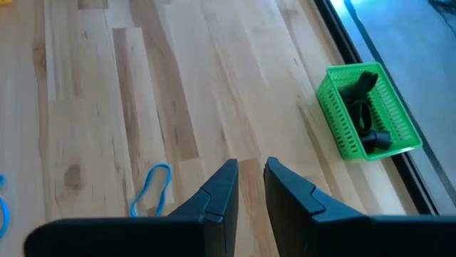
Camera distance of the green basket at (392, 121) in millimetres? Tell me briefly.
About 378 millimetres from the camera.
Lateral offset direction of the green basket relative to the TCP: left or right? Answer in a sentence.
For the green basket, it's right.
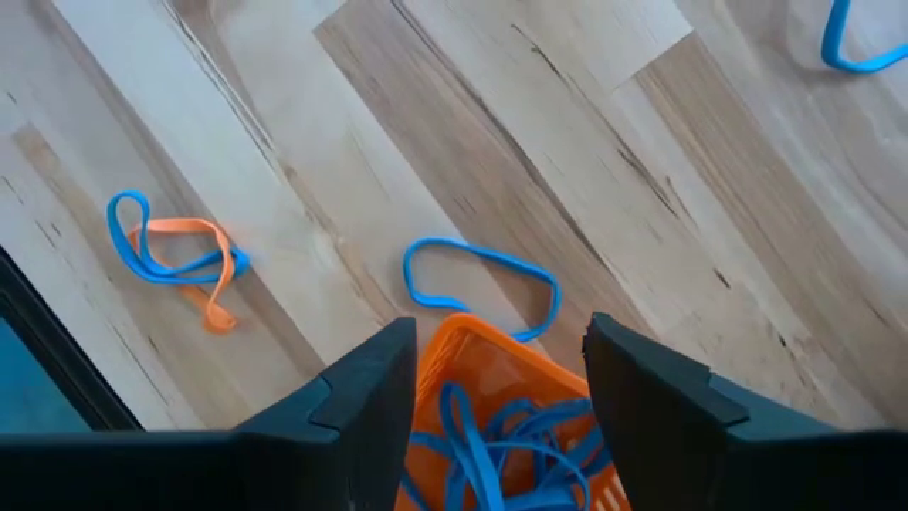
Camera distance of the orange basket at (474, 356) in millimetres? Tell me briefly.
About 207 millimetres from the camera.
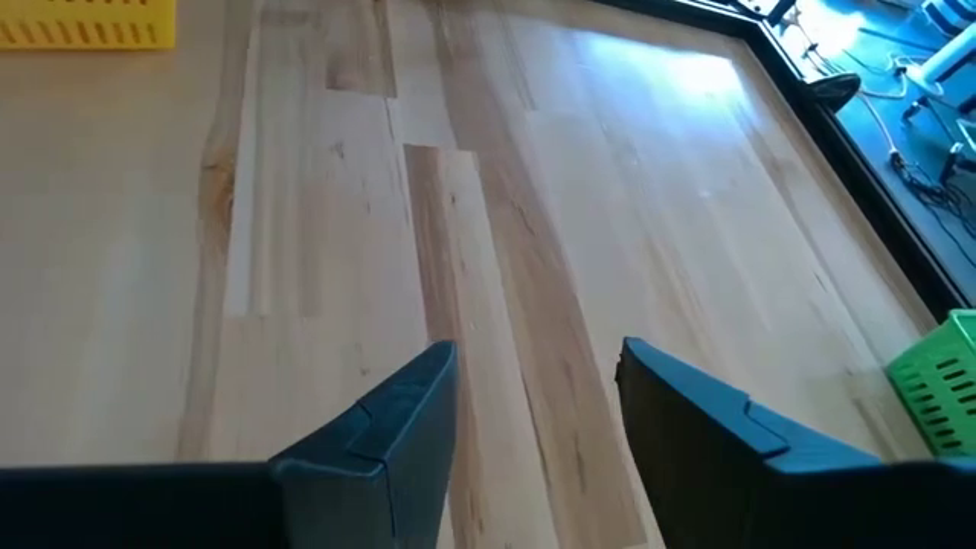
Camera distance of the yellow basket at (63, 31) in millimetres? Tell me briefly.
About 238 millimetres from the camera.
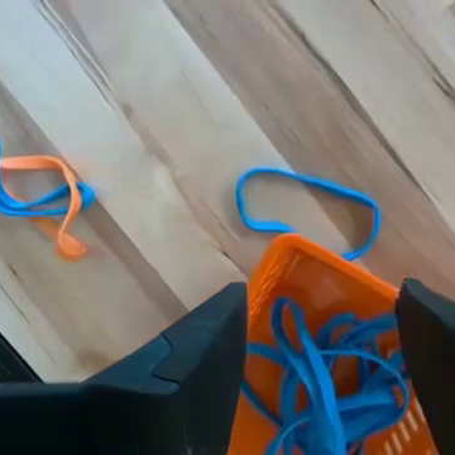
Camera distance of the orange basket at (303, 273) in millimetres? Tell me briefly.
About 203 millimetres from the camera.
